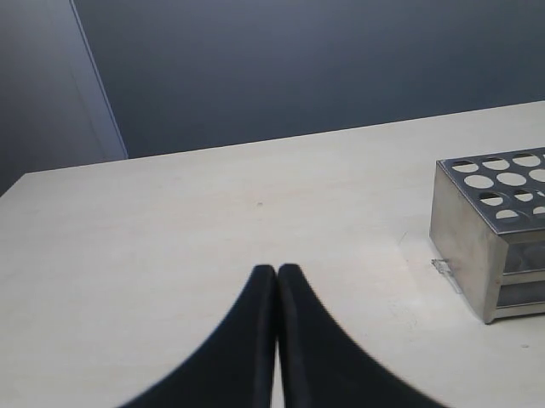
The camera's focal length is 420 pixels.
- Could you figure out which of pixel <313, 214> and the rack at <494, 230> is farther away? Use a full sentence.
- In this photo, of pixel <313, 214> and the rack at <494, 230>, the more distant one is pixel <313, 214>.
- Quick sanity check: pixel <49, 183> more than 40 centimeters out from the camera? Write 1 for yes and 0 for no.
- 1
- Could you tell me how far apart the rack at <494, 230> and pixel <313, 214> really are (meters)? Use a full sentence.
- Measured point to point, the rack at <494, 230> and pixel <313, 214> are 0.228 meters apart.
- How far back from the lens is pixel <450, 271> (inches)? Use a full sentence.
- From where the picture was taken, pixel <450, 271> is about 15.3 inches away.
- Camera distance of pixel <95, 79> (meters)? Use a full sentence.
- Pixel <95, 79> appears at a camera distance of 0.968 meters.
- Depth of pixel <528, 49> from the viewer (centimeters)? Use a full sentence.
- From where the picture was taken, pixel <528, 49> is about 97.4 centimeters away.
